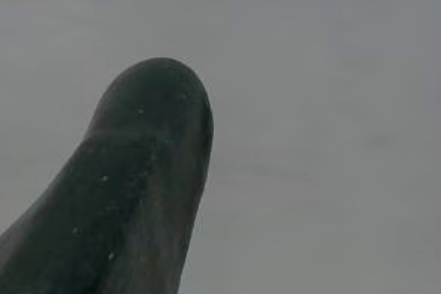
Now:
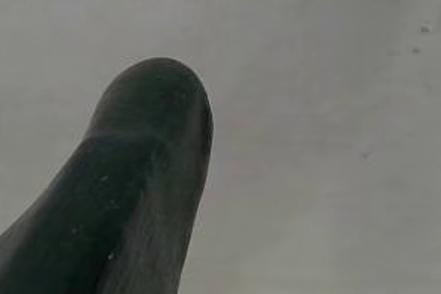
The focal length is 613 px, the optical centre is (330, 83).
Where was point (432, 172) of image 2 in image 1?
[308, 200]
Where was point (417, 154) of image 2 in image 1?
[295, 184]
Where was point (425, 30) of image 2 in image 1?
[295, 78]
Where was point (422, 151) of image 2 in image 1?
[298, 181]
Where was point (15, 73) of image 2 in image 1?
out of view
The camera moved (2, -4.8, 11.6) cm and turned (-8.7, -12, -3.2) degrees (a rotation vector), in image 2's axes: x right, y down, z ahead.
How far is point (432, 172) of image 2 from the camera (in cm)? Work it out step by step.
Match in image 1: (308, 200)
Lens distortion: small
Corrected for the turn = (308, 200) rotated by (8.7, 12, 3.2) degrees = (433, 108)
Parallax in y = 108 - 172 = -64 px
Pixels from centre = 108 - 83 = 25 px
Depth = (focal length · move down - pixels from centre · move ahead) / parallax = (613 · (-4.8) - 25 · 11.6) / (-64) = (-2942.4 - 290) / (-64) = -3232.4 / (-64) = 50.5 cm
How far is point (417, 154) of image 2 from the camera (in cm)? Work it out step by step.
Match in image 1: (295, 184)
Lens distortion: small
Corrected for the turn = (295, 184) rotated by (8.7, 12, 3.2) degrees = (421, 92)
Parallax in y = 92 - 154 = -62 px
Pixels from centre = 92 - 83 = 9 px
Depth = (focal length · move down - pixels from centre · move ahead) / parallax = (613 · (-4.8) - 9 · 11.6) / (-62) = (-2942.4 - 104.4) / (-62) = -3046.8 / (-62) = 49.1 cm
